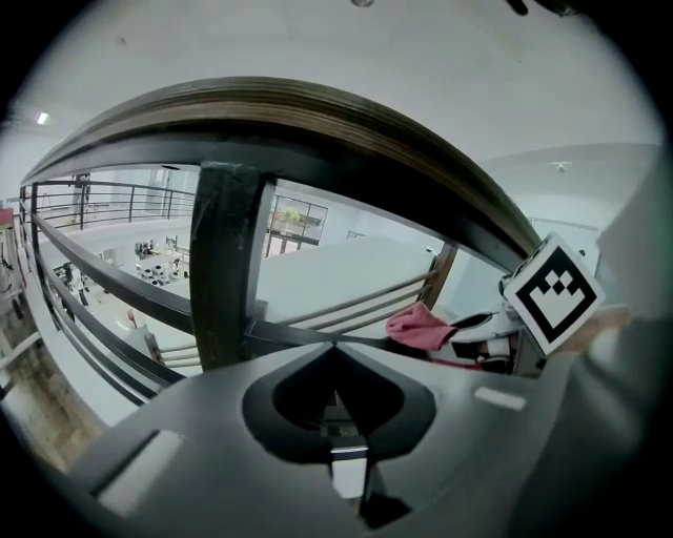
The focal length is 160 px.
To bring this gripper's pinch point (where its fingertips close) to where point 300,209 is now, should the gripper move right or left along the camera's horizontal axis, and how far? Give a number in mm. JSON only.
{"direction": "left", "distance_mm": 1523}

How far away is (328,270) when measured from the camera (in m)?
1.577

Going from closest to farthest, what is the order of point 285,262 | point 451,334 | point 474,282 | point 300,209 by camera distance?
point 451,334 → point 285,262 → point 474,282 → point 300,209

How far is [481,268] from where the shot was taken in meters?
2.482

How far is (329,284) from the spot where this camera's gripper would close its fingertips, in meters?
1.501

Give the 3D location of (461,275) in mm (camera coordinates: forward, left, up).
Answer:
(2836, -2672, -175)

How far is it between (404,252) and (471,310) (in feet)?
7.464

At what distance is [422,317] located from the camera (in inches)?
6.97

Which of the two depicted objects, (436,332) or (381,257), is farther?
(381,257)

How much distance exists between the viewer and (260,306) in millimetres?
1510

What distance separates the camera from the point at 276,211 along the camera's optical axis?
6669 mm

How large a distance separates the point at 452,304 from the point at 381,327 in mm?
2307

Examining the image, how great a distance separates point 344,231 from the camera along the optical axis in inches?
276.49

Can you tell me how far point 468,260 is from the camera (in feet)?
9.090

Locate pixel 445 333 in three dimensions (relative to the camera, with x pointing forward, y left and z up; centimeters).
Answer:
(14.3, -11.9, -7.1)

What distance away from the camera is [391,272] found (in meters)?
1.643

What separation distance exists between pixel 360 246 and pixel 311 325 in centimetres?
98.6

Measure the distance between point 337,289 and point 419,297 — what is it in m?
1.015

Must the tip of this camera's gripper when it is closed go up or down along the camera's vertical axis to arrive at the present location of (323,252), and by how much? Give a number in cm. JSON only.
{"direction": "up", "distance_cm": 19.8}

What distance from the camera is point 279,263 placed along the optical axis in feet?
4.971

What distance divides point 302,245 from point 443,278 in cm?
623.6

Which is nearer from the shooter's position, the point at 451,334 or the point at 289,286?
the point at 451,334

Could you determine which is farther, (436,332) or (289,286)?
(289,286)

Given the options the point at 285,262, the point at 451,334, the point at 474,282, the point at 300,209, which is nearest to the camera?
the point at 451,334

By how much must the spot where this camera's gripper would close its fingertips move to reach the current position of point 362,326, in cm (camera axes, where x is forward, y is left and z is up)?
(161.9, -30.9, -61.6)

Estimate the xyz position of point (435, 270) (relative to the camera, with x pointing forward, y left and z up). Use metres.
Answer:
(1.626, -1.151, -0.035)

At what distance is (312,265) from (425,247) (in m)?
2.071
